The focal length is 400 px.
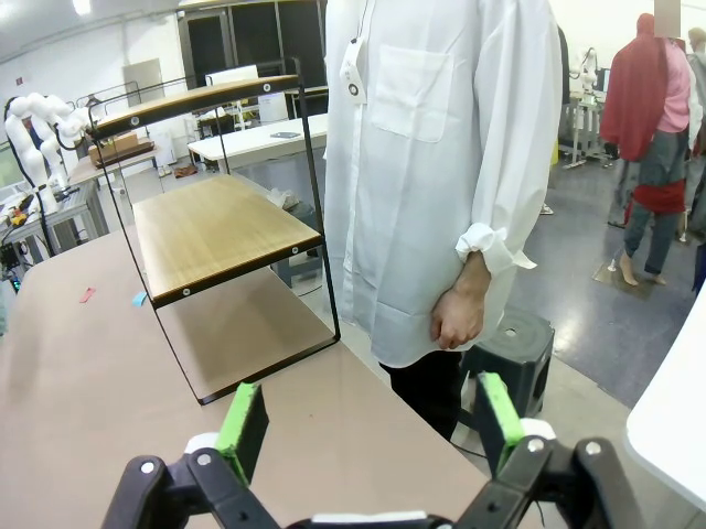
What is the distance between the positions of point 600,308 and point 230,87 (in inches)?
80.68

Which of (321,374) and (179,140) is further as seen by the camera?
(179,140)

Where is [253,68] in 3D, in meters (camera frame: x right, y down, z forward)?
(-1.382, -2.824, 4.836)

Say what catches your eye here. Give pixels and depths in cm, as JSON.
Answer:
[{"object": "shelf", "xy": [215, 230], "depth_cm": 50.0}]

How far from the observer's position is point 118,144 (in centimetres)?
216.9

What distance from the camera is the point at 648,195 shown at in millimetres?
1634

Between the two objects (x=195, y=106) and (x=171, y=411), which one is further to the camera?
(x=171, y=411)

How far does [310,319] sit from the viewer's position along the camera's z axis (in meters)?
0.591

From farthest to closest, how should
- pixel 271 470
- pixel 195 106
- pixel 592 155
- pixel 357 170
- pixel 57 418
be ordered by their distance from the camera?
pixel 592 155 > pixel 357 170 > pixel 57 418 > pixel 271 470 > pixel 195 106

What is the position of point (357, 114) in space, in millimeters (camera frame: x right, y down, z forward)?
(7, -263, 615)

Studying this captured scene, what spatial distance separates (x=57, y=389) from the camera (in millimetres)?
476

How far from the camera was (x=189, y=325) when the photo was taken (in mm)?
599

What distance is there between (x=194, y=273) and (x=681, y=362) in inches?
24.97

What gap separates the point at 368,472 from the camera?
0.363 m

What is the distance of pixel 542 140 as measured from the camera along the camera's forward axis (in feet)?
1.518

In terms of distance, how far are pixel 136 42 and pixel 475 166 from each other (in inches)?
245.84

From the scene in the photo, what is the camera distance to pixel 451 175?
1.809 ft

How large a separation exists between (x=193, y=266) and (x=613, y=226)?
3.026 metres
